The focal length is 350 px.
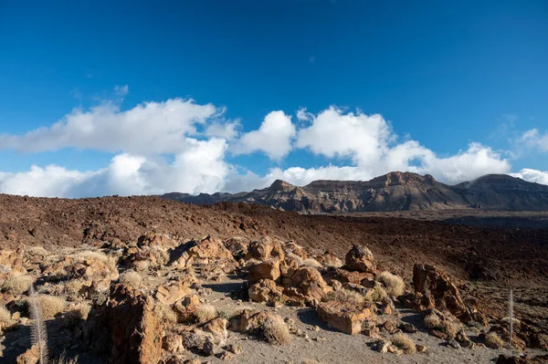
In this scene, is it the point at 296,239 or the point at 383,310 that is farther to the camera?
the point at 296,239

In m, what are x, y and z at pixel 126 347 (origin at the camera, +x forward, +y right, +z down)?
(5.64, -2.36, 2.64)

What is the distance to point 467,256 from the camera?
105 feet

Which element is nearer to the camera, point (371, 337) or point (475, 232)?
point (371, 337)

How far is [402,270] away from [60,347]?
21.5 m

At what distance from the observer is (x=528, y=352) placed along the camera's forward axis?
30.2 ft

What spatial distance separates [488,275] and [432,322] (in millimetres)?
22067

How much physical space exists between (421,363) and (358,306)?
7.78ft

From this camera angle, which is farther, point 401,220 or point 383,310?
point 401,220

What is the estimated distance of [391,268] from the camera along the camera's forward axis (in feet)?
72.9

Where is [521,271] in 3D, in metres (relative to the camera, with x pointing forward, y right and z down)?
(28.52, 20.06, 7.24)

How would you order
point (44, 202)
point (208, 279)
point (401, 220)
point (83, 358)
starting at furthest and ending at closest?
point (401, 220)
point (44, 202)
point (208, 279)
point (83, 358)

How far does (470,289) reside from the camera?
21969 millimetres

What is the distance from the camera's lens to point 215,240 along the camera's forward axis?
49.3 feet

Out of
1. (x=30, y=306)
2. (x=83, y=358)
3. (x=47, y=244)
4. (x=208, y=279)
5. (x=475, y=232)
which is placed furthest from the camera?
(x=475, y=232)

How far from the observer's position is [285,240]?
96.5ft

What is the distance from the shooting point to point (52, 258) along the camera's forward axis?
13.4m

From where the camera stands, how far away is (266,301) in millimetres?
9938

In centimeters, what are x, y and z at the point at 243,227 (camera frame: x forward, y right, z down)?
(2869, -249, 372)

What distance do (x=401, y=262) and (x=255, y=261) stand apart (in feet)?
60.0

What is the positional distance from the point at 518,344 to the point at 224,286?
27.2 ft

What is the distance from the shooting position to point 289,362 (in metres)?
6.75

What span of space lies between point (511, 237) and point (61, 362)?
4930 centimetres
